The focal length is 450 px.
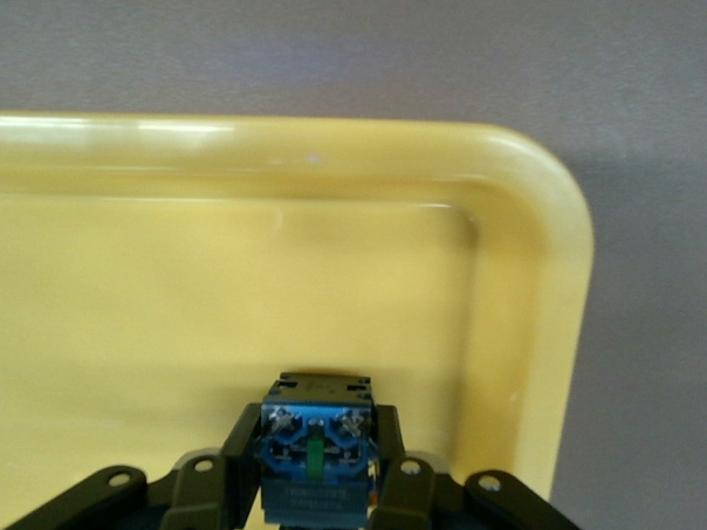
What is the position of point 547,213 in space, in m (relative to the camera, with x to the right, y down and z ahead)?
(0.056, -0.015, 0.132)

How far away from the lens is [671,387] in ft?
0.586

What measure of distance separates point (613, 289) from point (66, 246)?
0.196m

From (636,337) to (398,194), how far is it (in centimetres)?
10.8

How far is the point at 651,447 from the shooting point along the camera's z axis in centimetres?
18.6

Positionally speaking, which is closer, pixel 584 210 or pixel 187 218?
pixel 584 210

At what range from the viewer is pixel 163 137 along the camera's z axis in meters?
0.125

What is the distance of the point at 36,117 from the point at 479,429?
173 mm

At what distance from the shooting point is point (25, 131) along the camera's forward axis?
12.2cm

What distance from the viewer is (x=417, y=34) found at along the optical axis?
0.463 ft

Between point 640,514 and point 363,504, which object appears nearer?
point 363,504

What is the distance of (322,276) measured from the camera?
161 mm

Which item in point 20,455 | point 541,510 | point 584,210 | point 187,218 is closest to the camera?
point 541,510

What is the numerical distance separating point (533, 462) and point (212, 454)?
0.103 m

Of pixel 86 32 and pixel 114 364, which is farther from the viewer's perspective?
pixel 114 364

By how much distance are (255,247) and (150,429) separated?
0.086m

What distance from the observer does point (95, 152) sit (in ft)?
0.413

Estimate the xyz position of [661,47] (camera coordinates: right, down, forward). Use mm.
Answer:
(99, -70, 145)

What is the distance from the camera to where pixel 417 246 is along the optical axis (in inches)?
6.30

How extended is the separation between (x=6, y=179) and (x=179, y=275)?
0.059 meters

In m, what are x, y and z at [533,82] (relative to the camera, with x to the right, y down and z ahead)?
(0.058, -0.059, 0.146)

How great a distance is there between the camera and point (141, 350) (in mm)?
166

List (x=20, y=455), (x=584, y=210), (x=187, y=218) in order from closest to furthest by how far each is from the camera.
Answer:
1. (x=584, y=210)
2. (x=187, y=218)
3. (x=20, y=455)
